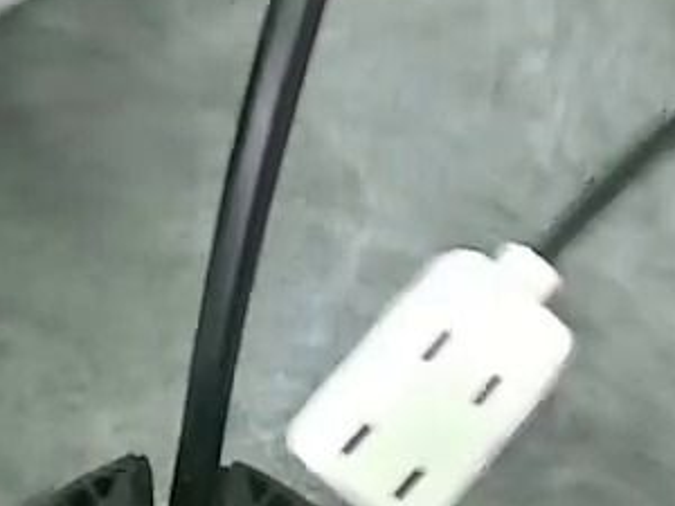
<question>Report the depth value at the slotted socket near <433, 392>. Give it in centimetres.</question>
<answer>Roughly 18.0 centimetres.</answer>
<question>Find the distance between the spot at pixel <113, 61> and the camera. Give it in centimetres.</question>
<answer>Roughly 19.9 centimetres.</answer>
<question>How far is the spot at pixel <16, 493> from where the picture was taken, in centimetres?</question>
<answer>Roughly 19.1 centimetres.</answer>
